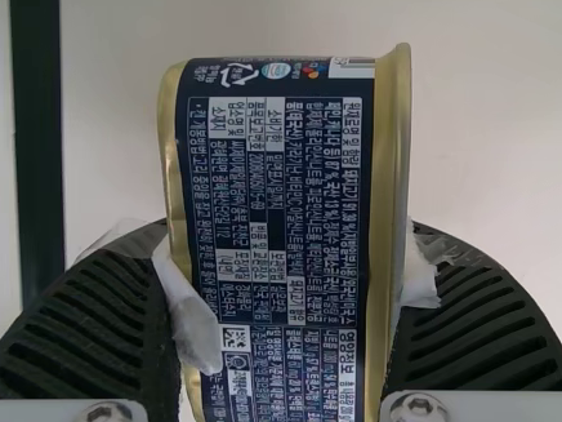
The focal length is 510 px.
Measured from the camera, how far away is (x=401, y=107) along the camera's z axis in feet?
0.299

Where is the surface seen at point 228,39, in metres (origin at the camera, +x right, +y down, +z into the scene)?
(-0.020, -0.068, 0.207)

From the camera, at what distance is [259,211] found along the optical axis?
9.9 centimetres

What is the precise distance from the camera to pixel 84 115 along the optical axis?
213 mm

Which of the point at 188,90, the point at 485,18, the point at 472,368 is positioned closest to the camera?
the point at 472,368

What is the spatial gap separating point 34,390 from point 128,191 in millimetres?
147

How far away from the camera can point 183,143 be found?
99 millimetres

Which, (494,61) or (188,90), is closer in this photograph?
(188,90)

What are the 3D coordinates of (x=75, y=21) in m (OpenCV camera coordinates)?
(-0.079, -0.073, 0.206)

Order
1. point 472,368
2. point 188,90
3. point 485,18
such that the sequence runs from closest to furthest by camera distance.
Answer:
point 472,368
point 188,90
point 485,18

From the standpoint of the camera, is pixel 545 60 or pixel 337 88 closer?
pixel 337 88

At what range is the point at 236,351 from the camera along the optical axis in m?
0.108

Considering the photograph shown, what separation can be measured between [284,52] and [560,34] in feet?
0.384

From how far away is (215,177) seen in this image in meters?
0.100

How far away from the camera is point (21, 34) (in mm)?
207

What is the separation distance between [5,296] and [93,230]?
0.157 ft

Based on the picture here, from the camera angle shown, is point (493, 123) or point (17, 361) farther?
point (493, 123)

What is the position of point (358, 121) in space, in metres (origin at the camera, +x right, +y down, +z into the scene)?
(0.014, -0.016, 0.092)

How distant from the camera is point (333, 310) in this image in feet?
0.332

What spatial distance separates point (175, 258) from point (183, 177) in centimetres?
1.7

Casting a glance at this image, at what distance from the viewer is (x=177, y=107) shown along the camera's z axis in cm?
9.8

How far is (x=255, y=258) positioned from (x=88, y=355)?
0.114 ft

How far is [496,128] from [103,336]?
0.185 meters
